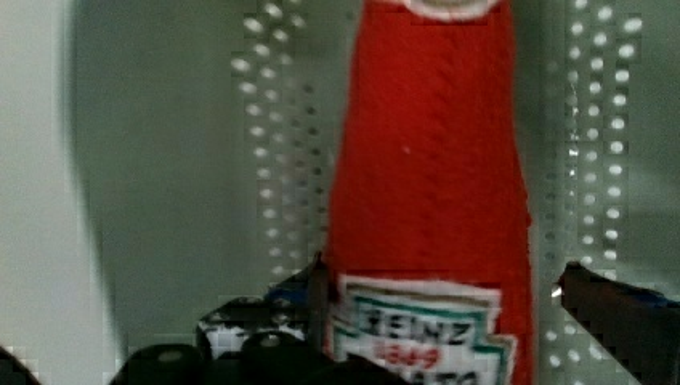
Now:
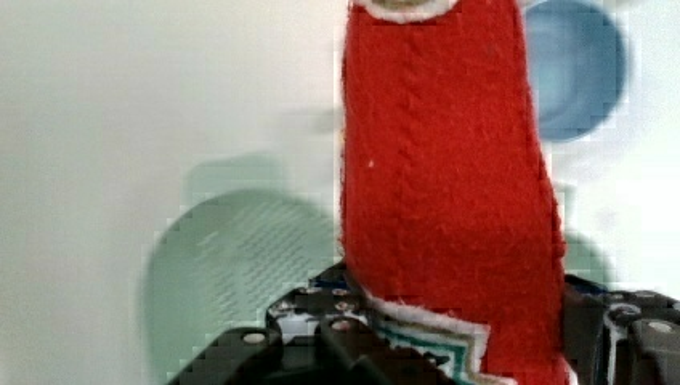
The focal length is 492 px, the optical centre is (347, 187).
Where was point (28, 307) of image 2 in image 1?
out of view
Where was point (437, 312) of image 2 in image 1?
moved
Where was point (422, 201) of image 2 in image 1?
moved
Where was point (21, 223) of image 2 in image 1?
out of view
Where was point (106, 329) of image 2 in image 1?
out of view
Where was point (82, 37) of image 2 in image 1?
out of view
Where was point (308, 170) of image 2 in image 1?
out of view
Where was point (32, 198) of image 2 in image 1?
out of view
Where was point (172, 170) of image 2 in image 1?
out of view
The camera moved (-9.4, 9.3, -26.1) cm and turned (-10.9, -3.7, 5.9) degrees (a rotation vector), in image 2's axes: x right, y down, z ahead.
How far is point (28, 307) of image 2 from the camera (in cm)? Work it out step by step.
Match in image 1: out of view, so can't triangulate
Depth by eye ≈ 41.4 cm
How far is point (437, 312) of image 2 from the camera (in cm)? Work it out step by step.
Match in image 1: it moved, so can't triangulate
Depth by eye ≈ 12.4 cm
